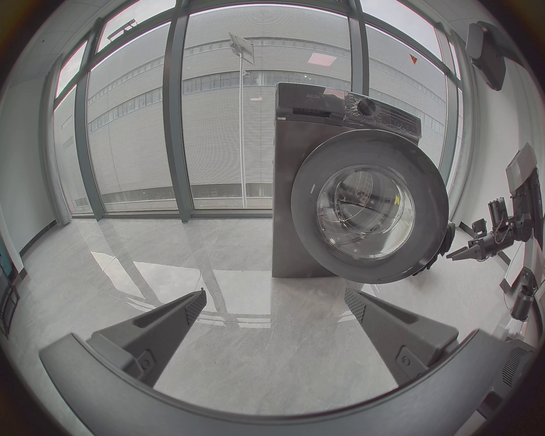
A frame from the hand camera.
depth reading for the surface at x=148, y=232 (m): 1.07
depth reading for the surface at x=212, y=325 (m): 0.51
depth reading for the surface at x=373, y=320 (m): 0.06
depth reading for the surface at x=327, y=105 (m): 0.37
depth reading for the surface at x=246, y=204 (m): 1.36
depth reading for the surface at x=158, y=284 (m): 0.65
